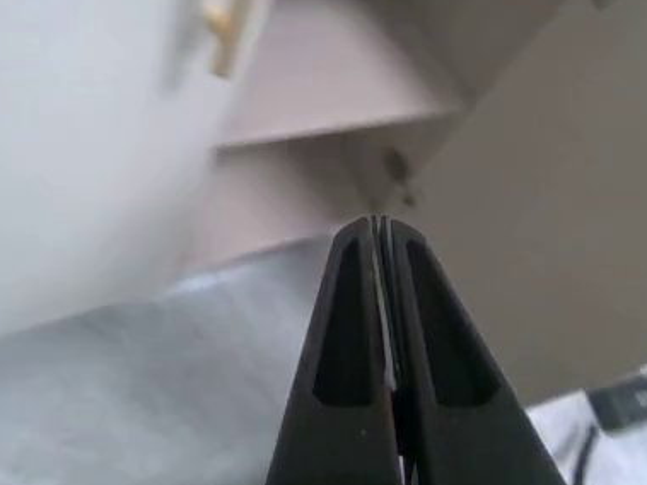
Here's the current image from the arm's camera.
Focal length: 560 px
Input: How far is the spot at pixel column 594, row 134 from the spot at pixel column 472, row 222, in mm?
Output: Approximately 218 mm.
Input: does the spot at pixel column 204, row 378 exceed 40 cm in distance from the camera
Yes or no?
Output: Yes
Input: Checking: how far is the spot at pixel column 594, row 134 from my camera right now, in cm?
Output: Roughly 62.3 cm.
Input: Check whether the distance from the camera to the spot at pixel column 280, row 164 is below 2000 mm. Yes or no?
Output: Yes
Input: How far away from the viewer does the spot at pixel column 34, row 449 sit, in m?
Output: The camera is 0.709 m from the spot at pixel column 34, row 449.
